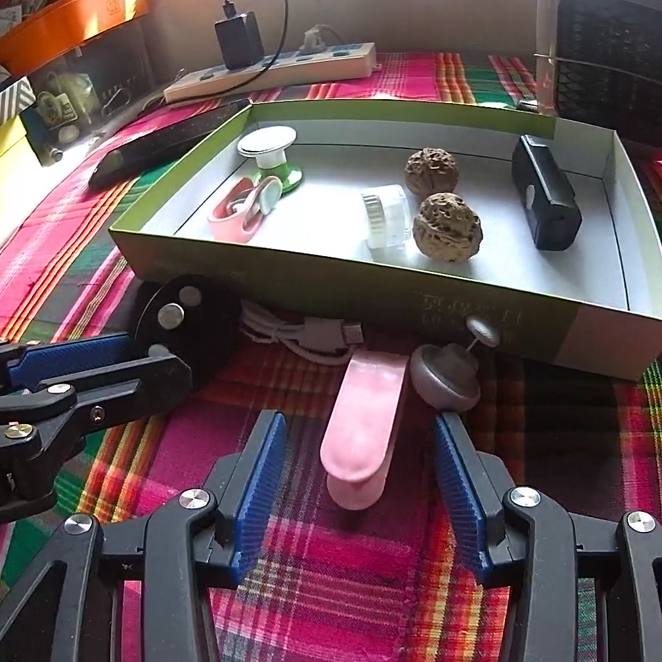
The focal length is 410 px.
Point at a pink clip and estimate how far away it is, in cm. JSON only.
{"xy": [366, 416], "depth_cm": 11.0}
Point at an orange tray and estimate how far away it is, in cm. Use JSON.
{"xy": [81, 25], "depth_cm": 32.8}
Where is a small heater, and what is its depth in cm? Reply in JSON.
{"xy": [618, 43], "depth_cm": 16.9}
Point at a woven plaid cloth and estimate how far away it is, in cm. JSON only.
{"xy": [337, 653], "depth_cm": 8.6}
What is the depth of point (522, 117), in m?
0.20
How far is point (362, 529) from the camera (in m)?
0.11
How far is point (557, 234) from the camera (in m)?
0.16
